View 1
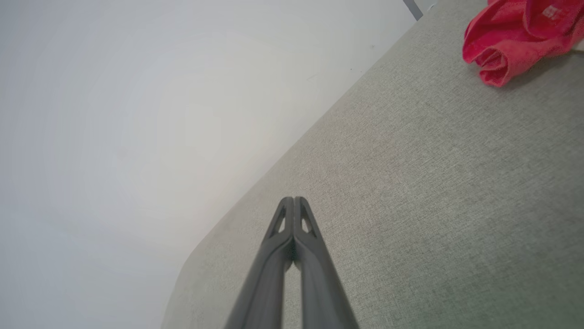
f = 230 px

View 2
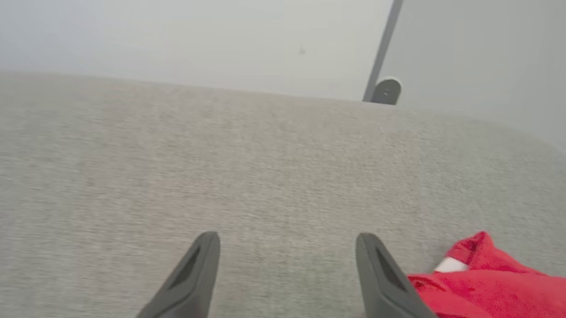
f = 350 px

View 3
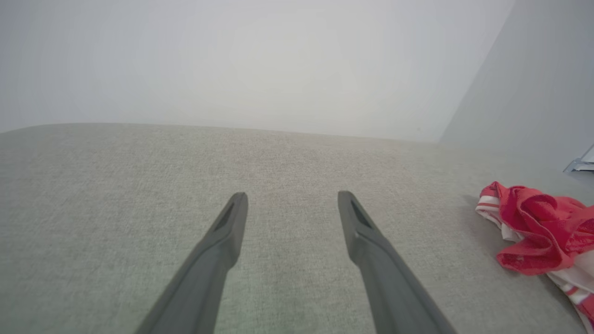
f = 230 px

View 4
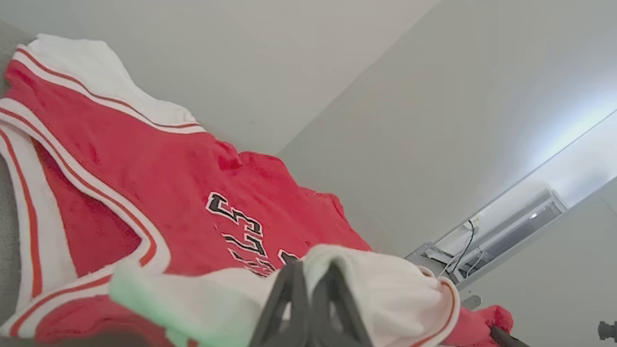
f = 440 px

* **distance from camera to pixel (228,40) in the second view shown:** 47 centimeters
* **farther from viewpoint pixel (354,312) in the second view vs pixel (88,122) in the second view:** pixel (88,122) in the second view
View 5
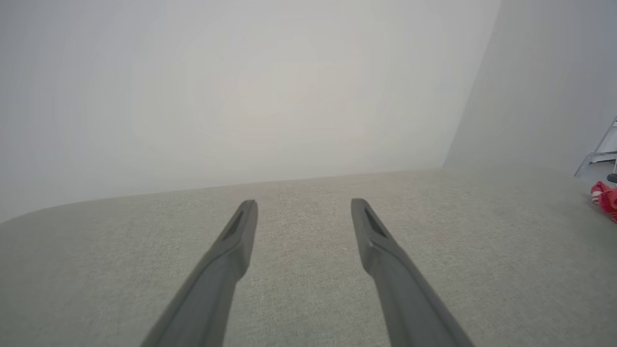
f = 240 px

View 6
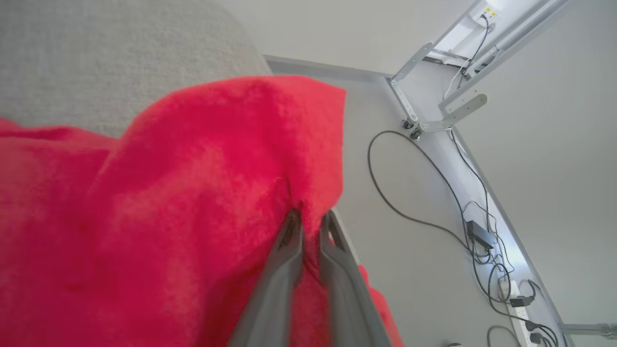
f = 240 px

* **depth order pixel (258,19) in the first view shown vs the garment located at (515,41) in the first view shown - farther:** pixel (258,19) in the first view shown
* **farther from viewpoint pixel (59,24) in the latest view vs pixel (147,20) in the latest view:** pixel (147,20) in the latest view
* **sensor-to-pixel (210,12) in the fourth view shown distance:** 62 centimeters
